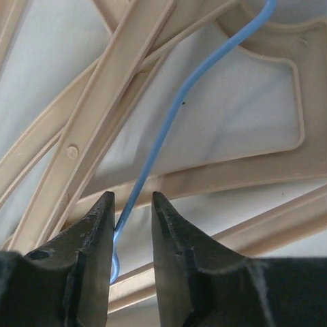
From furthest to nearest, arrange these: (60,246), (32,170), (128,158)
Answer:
(32,170)
(128,158)
(60,246)

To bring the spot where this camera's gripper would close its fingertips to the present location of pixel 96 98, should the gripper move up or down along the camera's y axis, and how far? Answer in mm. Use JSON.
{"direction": "up", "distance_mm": 47}

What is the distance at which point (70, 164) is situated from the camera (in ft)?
0.481

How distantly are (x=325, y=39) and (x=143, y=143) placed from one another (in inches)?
3.71

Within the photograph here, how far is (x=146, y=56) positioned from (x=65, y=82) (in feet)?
0.214

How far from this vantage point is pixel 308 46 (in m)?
0.131

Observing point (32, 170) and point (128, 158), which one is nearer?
point (128, 158)

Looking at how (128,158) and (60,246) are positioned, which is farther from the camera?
(128,158)

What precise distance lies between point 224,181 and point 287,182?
0.028m

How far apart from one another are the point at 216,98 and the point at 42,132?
0.090m

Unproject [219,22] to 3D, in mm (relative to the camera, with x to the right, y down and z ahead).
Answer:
(25, -66, 139)

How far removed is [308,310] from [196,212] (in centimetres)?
12.4

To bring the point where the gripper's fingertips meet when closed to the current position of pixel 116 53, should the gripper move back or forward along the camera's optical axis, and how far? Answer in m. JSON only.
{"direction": "back", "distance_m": 0.022}

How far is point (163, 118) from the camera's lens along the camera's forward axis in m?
0.155

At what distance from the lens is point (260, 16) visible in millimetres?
130

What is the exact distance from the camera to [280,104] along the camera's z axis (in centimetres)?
13.7

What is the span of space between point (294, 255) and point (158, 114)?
0.095 metres

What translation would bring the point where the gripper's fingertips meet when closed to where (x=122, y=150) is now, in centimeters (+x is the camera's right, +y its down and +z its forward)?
(-0.8, -2.4, 1.5)

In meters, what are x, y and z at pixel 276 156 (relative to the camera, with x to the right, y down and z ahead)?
(0.051, -0.003, 0.138)

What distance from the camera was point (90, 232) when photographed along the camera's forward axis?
9.0cm

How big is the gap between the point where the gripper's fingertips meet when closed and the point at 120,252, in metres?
0.045

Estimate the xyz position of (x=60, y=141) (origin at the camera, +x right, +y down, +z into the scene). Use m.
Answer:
(-0.050, -0.011, 0.140)

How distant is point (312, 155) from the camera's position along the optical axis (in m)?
0.134

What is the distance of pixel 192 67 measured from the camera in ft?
0.484

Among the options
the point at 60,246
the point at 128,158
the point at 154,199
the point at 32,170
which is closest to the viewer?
the point at 60,246

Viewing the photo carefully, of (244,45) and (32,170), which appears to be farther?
(32,170)

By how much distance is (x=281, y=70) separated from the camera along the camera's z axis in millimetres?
135
